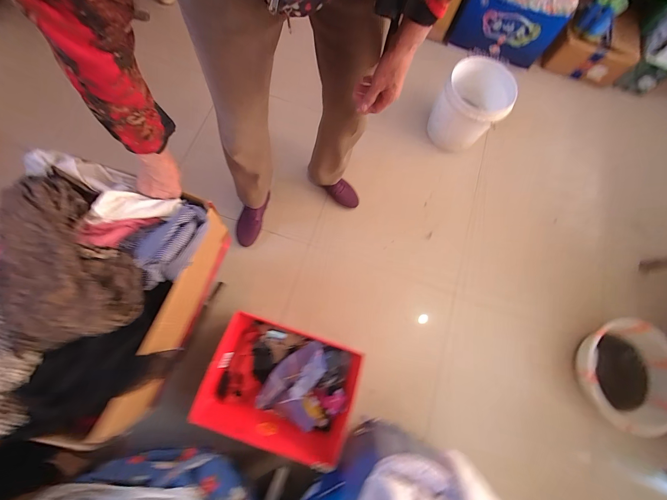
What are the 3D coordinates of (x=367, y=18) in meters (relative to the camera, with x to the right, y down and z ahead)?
(0.063, -0.422, 0.514)

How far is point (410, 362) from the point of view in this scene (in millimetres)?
997

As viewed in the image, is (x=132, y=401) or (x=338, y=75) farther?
(x=338, y=75)

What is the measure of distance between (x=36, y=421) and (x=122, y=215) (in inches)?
14.04

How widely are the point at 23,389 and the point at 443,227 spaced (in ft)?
3.85

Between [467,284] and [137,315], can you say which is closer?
[137,315]

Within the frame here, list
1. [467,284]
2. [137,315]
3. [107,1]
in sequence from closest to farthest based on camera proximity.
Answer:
[107,1] → [137,315] → [467,284]

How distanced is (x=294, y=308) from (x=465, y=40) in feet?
4.35

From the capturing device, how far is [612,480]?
1.05 m

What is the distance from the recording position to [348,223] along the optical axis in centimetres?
112.7

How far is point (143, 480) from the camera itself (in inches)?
21.93

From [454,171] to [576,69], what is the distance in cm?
76.2

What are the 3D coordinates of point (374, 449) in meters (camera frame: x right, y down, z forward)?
(0.110, 0.535, 0.756)

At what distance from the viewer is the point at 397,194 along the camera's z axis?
115.0 cm

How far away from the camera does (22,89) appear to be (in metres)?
1.29

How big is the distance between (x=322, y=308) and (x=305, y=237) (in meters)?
0.28

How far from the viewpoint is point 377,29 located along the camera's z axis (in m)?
0.53

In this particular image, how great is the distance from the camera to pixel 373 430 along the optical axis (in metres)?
0.84

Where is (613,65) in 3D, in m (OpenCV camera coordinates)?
(1.201, -0.792, 1.209)

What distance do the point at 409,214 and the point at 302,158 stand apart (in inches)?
18.90

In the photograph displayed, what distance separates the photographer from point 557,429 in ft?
3.92

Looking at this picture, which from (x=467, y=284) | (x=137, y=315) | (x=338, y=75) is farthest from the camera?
(x=467, y=284)

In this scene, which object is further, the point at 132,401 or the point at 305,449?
the point at 305,449
